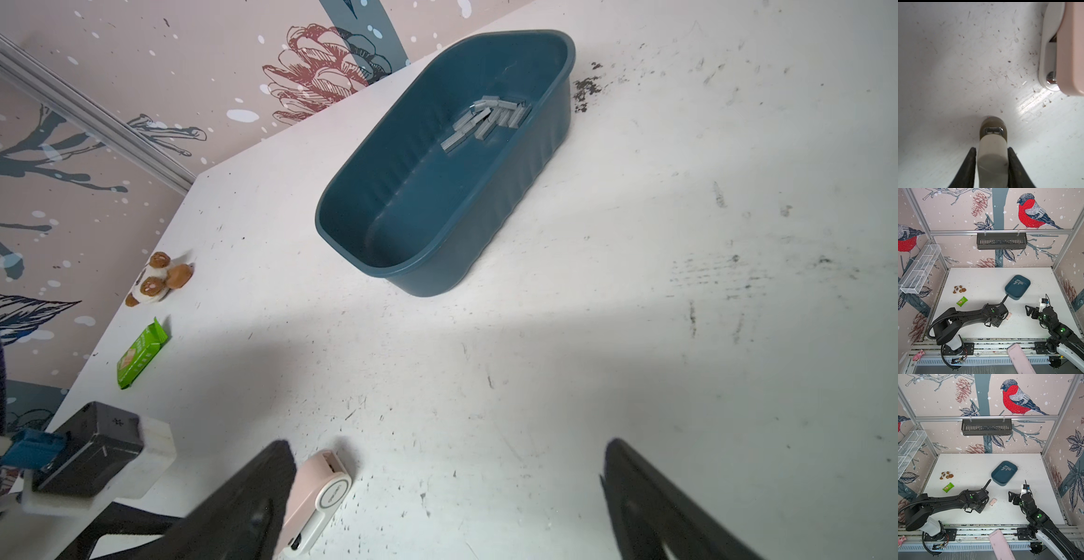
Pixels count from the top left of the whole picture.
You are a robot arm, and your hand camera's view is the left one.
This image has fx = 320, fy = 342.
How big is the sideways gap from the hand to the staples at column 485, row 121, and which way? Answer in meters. right: 0.05 m
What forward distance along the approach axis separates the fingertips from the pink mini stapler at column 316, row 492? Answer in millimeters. approximately 63 mm
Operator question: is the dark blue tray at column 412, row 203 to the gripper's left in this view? yes
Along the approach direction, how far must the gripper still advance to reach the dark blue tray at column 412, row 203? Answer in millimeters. approximately 274 mm
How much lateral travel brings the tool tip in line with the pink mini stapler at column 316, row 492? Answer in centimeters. left: 8 cm
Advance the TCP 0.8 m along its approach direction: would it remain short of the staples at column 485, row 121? no
